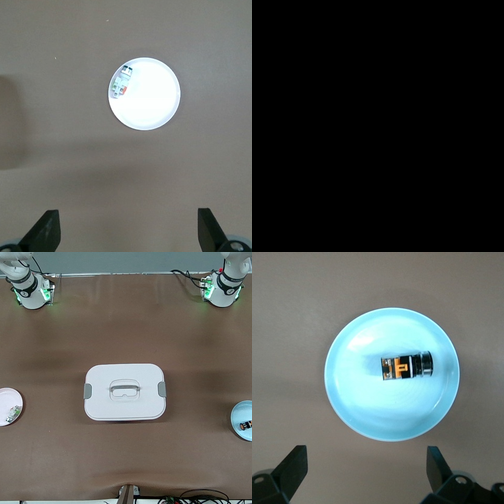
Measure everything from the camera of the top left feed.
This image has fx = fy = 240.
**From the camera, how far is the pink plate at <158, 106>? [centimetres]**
61.1

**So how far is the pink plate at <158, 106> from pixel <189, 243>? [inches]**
15.5

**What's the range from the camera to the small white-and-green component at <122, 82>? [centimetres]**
58.3

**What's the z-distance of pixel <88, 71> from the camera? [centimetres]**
62.5

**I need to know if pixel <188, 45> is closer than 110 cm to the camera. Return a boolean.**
True

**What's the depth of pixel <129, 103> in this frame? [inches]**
24.4

